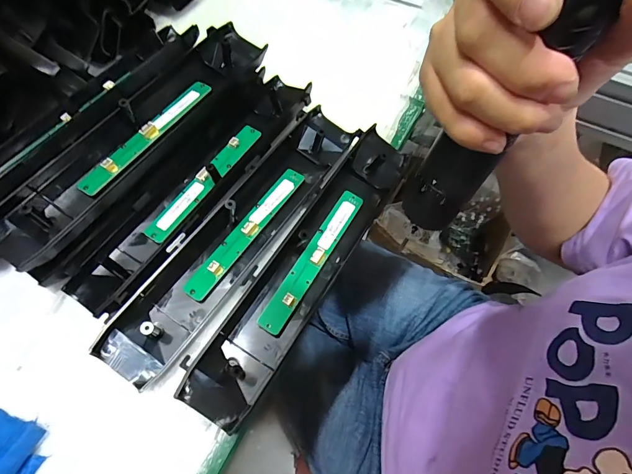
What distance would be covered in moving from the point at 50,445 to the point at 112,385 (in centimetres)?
4.8

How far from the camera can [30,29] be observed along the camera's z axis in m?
0.347

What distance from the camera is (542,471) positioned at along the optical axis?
8.07 inches

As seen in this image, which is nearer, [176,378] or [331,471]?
[176,378]

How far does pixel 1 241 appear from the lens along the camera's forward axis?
0.853ft

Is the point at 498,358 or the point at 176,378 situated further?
the point at 498,358

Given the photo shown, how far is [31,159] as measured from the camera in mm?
274

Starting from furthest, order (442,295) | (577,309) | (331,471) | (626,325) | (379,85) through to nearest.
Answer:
(379,85), (442,295), (331,471), (577,309), (626,325)

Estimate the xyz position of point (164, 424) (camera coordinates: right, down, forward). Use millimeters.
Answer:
(-104, 130, 255)

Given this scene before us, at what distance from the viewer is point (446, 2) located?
17.34 inches

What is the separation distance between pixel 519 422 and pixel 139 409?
25.6cm

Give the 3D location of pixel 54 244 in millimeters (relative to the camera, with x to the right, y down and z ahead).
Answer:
(-190, 5, 269)

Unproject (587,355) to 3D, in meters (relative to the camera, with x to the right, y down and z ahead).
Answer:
(0.161, 0.070, 0.219)

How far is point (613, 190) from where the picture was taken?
0.990ft

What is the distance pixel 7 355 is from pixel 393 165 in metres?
0.345

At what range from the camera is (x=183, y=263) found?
285mm

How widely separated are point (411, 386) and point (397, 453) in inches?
2.45

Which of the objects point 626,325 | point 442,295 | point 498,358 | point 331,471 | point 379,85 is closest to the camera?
point 626,325

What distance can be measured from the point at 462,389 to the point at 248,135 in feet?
0.994

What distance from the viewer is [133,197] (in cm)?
30.0

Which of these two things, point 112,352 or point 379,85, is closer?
point 112,352

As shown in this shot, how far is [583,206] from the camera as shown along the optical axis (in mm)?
316

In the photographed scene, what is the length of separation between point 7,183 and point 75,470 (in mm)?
204
